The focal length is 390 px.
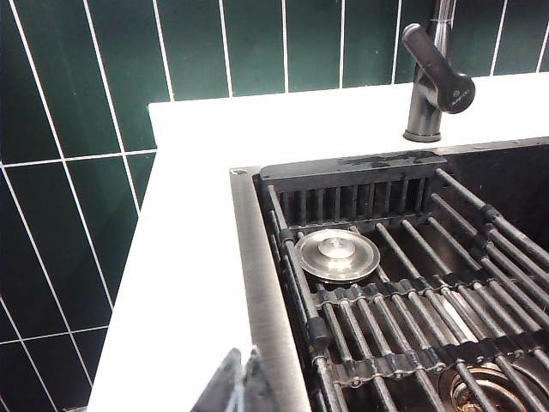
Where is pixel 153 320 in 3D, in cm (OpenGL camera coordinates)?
(-8.1, -7.2, -24.8)

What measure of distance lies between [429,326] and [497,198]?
10.30 inches

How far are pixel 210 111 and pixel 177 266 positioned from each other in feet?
0.96

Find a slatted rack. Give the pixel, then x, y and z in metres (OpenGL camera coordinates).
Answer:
[412, 291], at (0.120, -0.078, -0.360)

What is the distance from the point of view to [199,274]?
287 mm

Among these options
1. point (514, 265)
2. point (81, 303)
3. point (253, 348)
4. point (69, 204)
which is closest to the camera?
point (253, 348)

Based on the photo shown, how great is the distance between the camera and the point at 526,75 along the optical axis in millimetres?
590

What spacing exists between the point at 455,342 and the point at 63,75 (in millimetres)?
519

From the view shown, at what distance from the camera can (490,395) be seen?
0.29 metres

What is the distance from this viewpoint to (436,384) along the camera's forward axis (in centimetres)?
28.9

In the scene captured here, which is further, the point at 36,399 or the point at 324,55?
the point at 36,399

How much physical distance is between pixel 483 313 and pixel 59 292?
0.60m

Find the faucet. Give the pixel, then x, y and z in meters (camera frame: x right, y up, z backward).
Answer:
(433,81), at (0.164, 0.135, -0.422)

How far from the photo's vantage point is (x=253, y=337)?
0.754 ft

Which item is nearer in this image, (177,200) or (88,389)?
(177,200)

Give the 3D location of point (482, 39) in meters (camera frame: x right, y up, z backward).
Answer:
(0.287, 0.240, -0.560)

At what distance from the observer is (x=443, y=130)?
1.830 ft

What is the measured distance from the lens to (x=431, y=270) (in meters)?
0.41

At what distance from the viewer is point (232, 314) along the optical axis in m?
0.25

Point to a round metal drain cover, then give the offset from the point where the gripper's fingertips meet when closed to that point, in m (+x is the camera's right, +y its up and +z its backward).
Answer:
(337, 252), offset (0.065, -0.008, -0.293)
